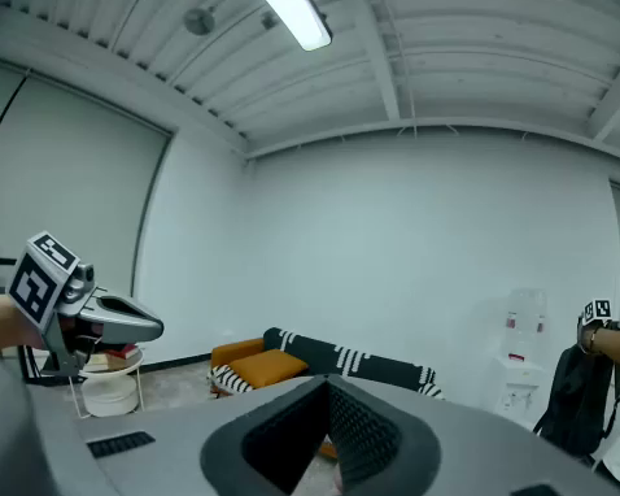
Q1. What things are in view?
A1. Sofa, cushion, small round table, water dispenser, black bag, grippers, ceiling light

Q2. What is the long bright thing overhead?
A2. It's a ceiling light.

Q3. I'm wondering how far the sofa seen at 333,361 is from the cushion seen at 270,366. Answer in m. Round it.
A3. 0.5 m

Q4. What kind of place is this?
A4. An indoor room with white walls

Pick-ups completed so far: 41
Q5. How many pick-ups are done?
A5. 41 pick-ups are done.

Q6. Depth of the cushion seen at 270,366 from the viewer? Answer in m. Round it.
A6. 1.3 m

